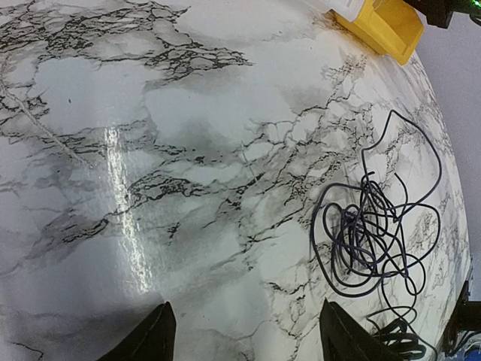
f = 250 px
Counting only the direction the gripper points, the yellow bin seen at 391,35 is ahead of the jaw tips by 22 centimeters.
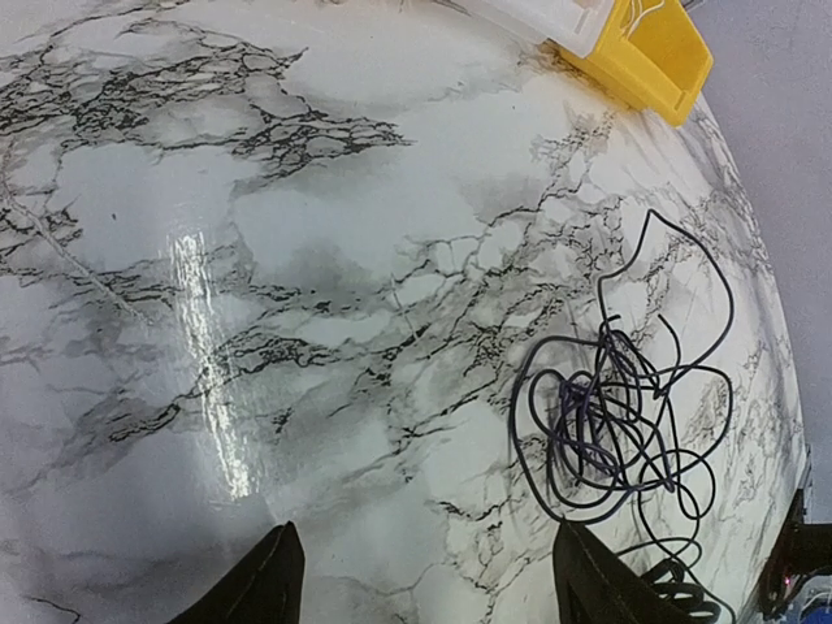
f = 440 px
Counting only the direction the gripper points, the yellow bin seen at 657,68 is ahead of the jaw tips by 23 centimeters.
